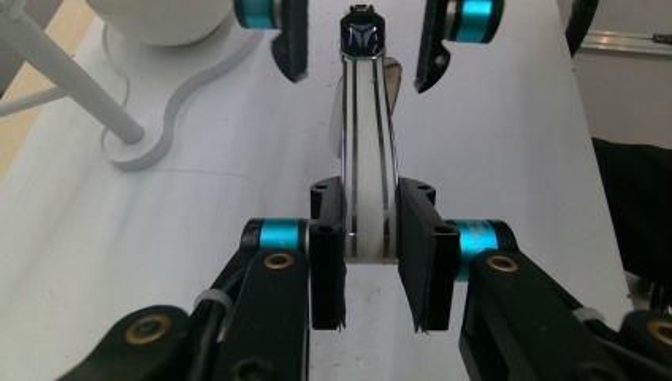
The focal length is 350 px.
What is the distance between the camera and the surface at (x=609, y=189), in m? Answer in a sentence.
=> Along the camera's viewing axis, the surface at (x=609, y=189) is 0.404 meters out.
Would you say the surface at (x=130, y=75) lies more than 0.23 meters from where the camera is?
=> yes
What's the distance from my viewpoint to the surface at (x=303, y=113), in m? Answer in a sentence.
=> The estimated depth of the surface at (x=303, y=113) from the camera is 0.312 meters.
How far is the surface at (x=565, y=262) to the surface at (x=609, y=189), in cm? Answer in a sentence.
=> Going straight from the surface at (x=565, y=262) to the surface at (x=609, y=189) covers 23.5 centimeters.
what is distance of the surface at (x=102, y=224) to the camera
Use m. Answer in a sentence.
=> The distance from the camera to the surface at (x=102, y=224) is 0.279 meters.
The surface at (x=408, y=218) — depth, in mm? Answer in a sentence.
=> Seen from the camera, the surface at (x=408, y=218) lies at a depth of 83 millimeters.
